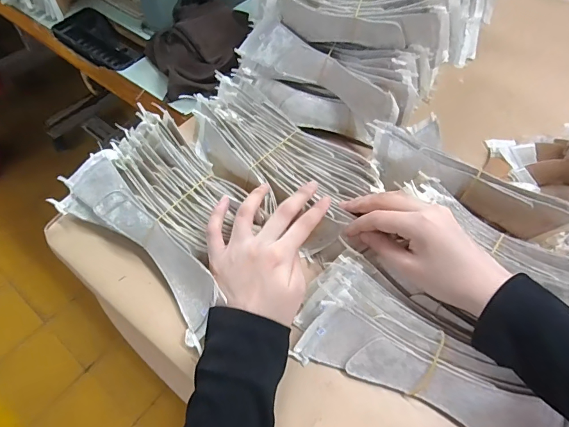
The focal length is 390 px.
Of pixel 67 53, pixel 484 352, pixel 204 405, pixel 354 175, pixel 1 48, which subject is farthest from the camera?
pixel 1 48

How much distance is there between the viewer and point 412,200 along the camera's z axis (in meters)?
0.36

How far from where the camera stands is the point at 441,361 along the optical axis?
13.31 inches

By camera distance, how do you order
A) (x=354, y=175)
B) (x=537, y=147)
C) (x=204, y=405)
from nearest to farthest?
(x=204, y=405) < (x=354, y=175) < (x=537, y=147)

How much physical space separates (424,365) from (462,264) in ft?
0.30

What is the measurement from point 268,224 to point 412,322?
0.15m

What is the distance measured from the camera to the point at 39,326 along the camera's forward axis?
1.04 meters

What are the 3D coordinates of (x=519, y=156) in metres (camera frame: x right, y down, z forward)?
(0.286, -0.070, 0.499)

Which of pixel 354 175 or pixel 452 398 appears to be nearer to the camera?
pixel 452 398

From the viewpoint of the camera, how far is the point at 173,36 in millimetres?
560

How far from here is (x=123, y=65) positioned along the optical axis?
0.56 metres

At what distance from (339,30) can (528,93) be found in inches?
12.22

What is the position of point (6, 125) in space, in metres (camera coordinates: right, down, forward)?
(-0.907, -0.287, 1.212)

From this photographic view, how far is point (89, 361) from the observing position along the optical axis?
3.302 ft

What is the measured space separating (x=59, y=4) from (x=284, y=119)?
43.6 cm

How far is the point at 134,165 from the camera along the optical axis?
394mm

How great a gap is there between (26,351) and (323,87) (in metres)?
1.03

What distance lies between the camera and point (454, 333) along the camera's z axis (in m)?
0.34

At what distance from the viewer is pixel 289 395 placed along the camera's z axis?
337 mm

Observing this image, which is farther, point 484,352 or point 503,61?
point 503,61

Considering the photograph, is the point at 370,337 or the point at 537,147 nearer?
the point at 370,337

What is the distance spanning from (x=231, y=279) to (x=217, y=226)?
0.05 meters

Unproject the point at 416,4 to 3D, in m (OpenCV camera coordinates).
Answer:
(0.133, -0.212, 0.409)
